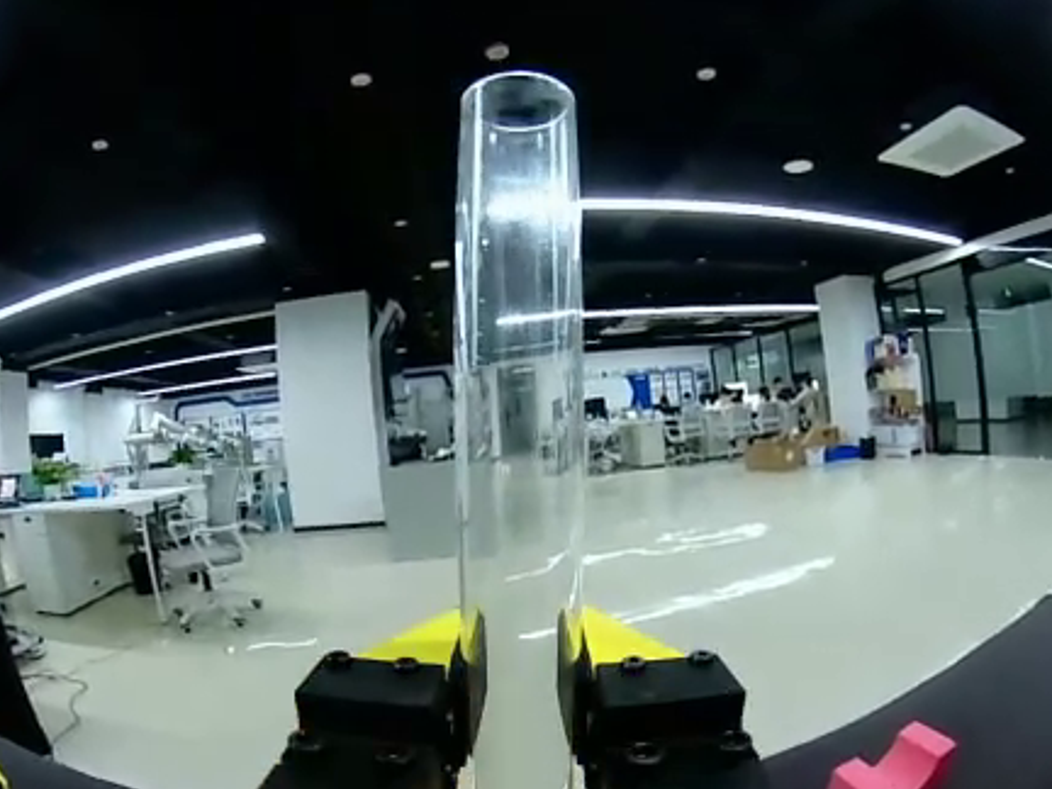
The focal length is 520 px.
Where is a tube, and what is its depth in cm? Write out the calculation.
Location: (515, 271)
Endpoints: (461, 519), (580, 519)
Size in the image = 580 − 461 = 119 px
Actual size ≈ 2.1 cm
Depth = focal length × actual size / size in the image = 520 × 2.1 / 119 = 9.2 cm
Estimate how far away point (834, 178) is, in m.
3.554
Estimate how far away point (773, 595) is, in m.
2.363
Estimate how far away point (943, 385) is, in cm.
456.0
